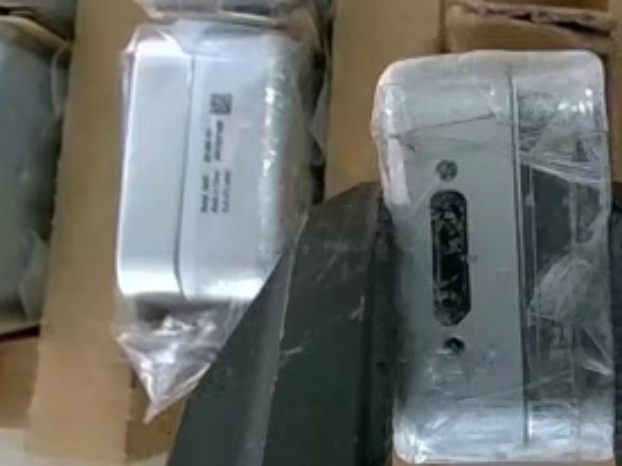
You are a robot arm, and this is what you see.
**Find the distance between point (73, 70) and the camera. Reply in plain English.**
The z-distance from the camera to point (73, 70) is 14.9 centimeters.

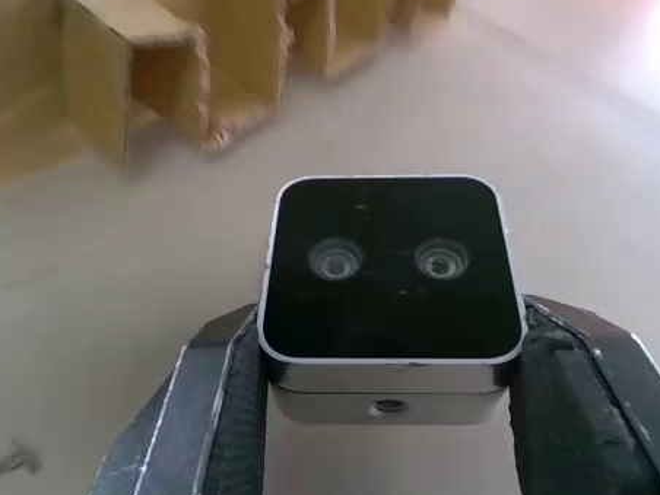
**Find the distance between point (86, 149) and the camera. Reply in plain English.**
The z-distance from the camera to point (86, 149) is 13.9 centimeters.

